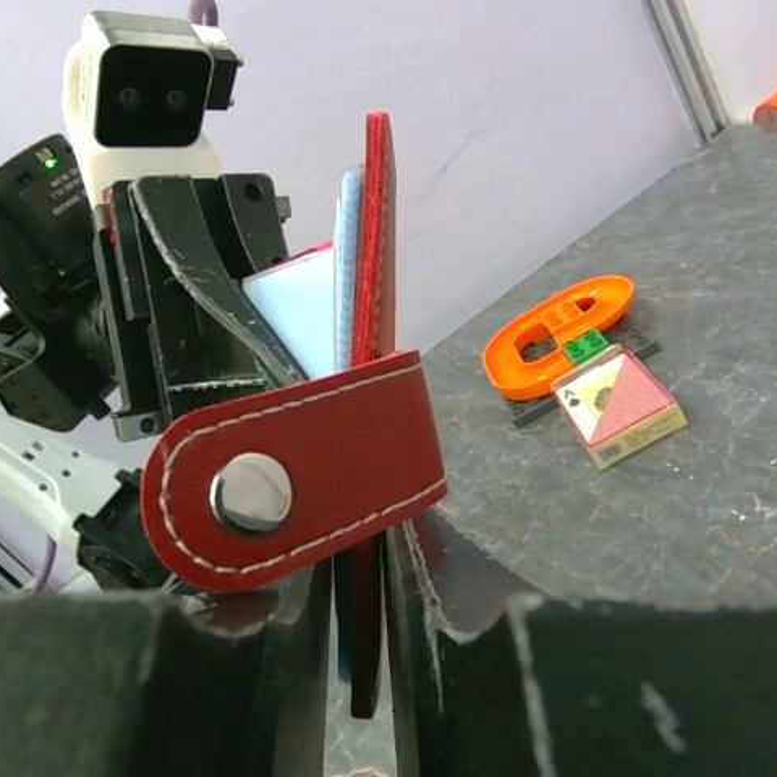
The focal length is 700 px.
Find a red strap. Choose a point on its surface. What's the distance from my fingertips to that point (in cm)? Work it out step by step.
Where the fingertips would meet: at (358, 469), depth ≈ 15.0 cm
Red strap: at (342, 428), depth ≈ 8.9 cm
Ahead = object depth − fingertip depth = 8.9 − 15.0 = -6.1 cm
Right of the fingertips ≈ -0.1 cm
Down from the fingertips ≈ -1.2 cm
Straight-line distance = √(ahead² + right² + down²) = √((-6.1)² + (-0.1)² + (-1.2)²) = 6.2 cm
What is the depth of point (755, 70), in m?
0.780
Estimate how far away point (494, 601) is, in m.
0.073
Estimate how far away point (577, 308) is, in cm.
61.2
